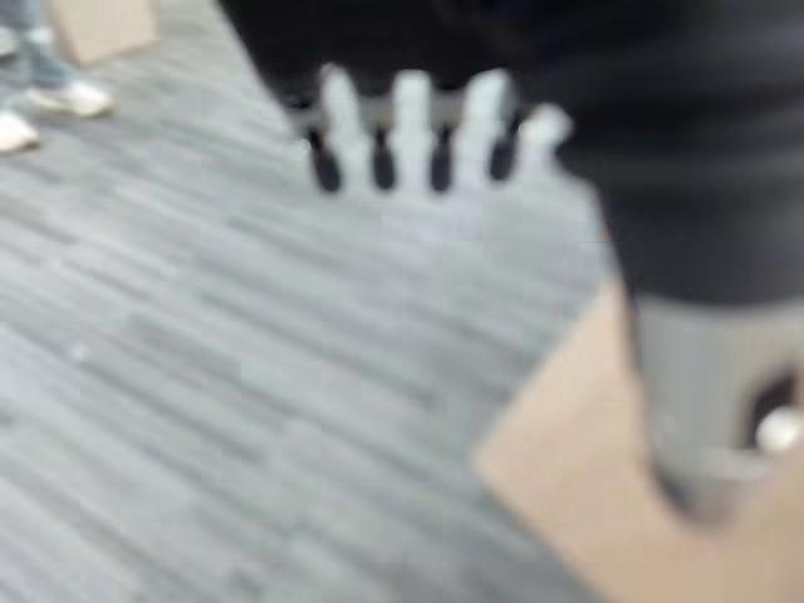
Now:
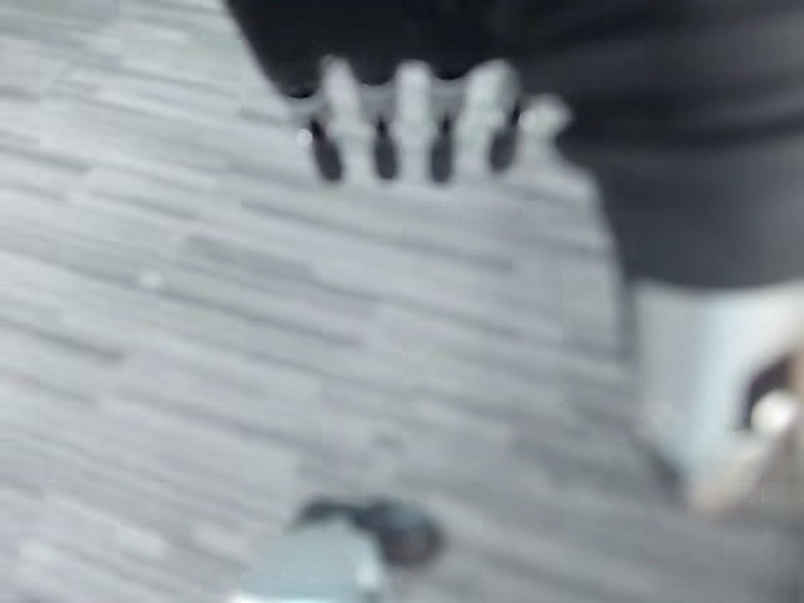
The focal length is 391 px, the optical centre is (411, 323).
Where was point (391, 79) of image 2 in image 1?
on the gripper
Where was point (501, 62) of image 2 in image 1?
on the gripper
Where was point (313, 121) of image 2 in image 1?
on the gripper
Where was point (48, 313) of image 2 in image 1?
out of view
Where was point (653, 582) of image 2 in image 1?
out of view
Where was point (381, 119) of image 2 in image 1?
on the gripper
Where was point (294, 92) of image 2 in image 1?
on the gripper
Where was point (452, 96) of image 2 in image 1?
on the gripper
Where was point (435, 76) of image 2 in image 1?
on the gripper
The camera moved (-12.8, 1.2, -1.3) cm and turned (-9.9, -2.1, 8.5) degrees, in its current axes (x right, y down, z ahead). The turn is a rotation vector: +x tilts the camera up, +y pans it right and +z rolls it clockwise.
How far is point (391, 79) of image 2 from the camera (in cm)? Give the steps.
In image 1: it moves with the camera, so can't triangulate
Depth ≈ 10.1 cm
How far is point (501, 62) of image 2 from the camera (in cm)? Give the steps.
In image 1: it moves with the camera, so can't triangulate
Depth ≈ 9.3 cm
